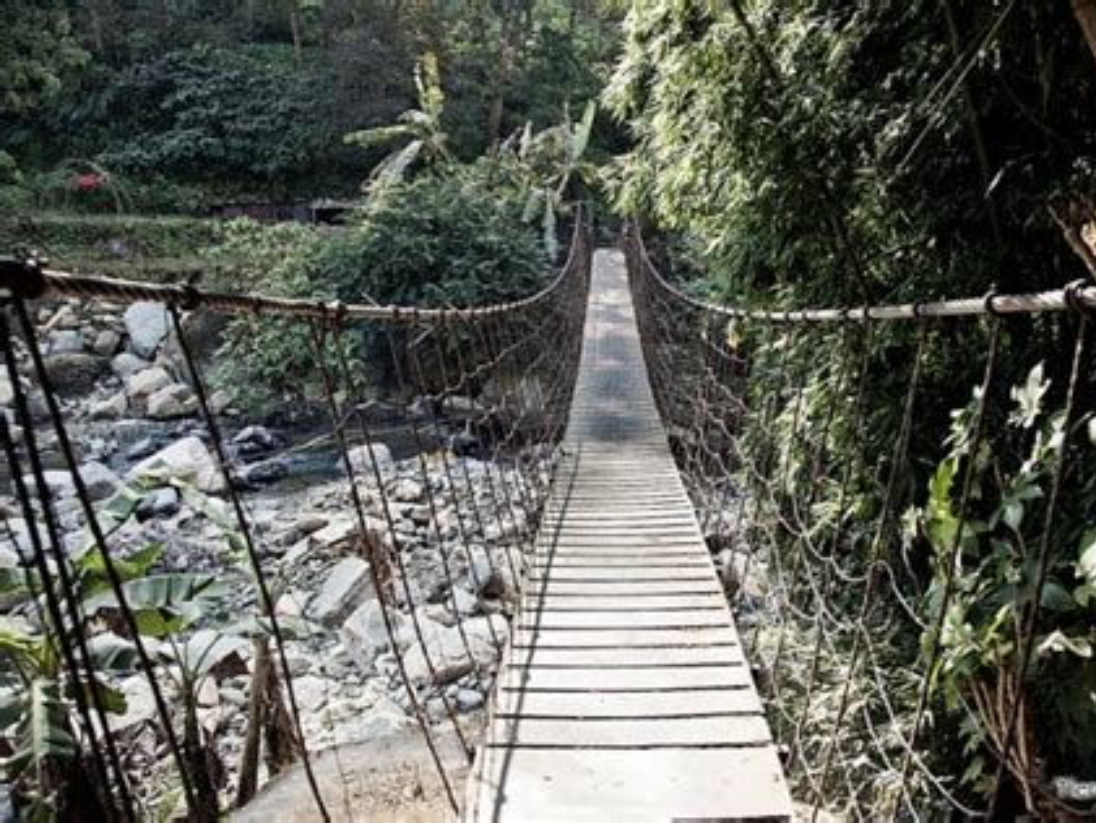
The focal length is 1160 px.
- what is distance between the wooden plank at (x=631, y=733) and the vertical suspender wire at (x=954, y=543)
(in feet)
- 4.2ft
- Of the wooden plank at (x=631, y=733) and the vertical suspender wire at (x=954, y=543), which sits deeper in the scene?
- the wooden plank
